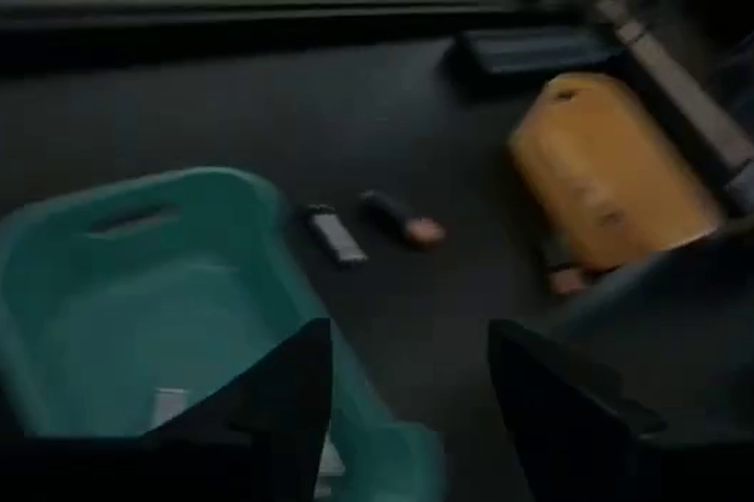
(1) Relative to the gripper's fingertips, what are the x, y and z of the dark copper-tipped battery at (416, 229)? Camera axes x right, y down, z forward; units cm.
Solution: 2.0, -3.8, 17.9
